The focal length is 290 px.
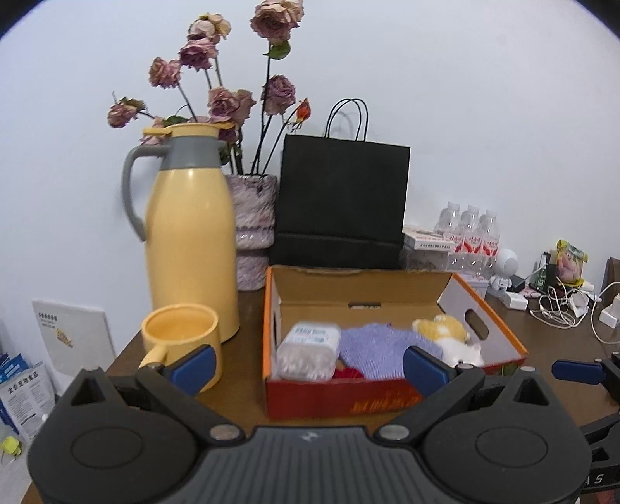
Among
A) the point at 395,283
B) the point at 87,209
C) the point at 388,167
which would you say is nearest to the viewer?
the point at 395,283

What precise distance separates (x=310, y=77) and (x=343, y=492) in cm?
71.0

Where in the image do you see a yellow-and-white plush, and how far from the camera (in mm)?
[453,333], 342 mm

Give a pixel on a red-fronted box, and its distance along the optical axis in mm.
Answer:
(341, 403), 270 mm

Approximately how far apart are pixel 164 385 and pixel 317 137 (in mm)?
537

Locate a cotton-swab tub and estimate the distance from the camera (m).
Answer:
[307,351], 0.301 m

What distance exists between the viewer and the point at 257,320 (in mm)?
486

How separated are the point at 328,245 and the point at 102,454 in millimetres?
547

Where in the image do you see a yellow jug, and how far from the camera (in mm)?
(192, 240), 342 mm

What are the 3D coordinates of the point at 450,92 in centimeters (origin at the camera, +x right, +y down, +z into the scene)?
(35.3, -47.2, 54.9)

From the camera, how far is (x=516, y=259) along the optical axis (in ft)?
2.089

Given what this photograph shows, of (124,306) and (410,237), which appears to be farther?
(124,306)

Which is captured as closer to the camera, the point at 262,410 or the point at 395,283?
the point at 262,410

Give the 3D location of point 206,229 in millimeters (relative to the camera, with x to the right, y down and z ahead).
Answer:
(-134, -65, 349)

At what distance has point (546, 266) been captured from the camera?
670 millimetres

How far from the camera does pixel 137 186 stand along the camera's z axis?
617 millimetres

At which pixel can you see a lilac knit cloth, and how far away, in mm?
(382, 349), 357 mm

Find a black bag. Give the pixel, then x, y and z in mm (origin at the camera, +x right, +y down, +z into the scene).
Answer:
[341, 202], at (60, -152, 547)

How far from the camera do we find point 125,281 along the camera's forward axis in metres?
0.703

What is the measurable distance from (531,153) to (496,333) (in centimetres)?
63.0

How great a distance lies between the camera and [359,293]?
18.81 inches

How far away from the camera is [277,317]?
0.399 meters

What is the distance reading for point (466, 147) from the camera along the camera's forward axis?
0.600m
